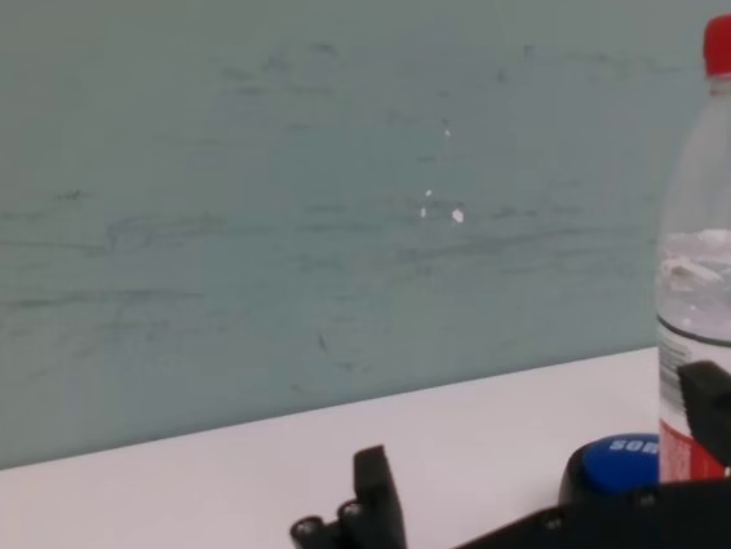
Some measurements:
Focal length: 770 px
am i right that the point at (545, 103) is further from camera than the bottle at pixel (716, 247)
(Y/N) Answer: Y
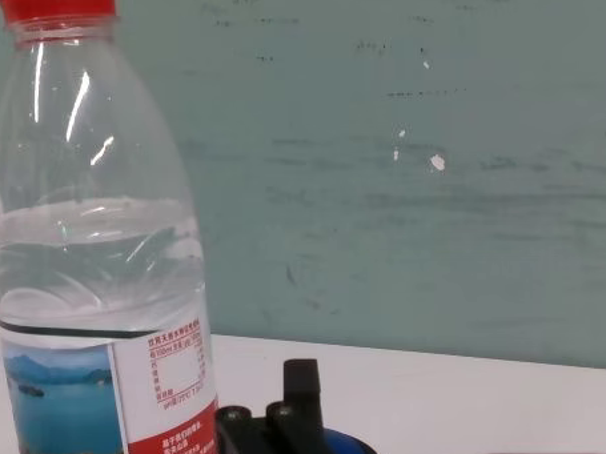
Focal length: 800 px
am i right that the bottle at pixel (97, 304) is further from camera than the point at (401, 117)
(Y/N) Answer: N
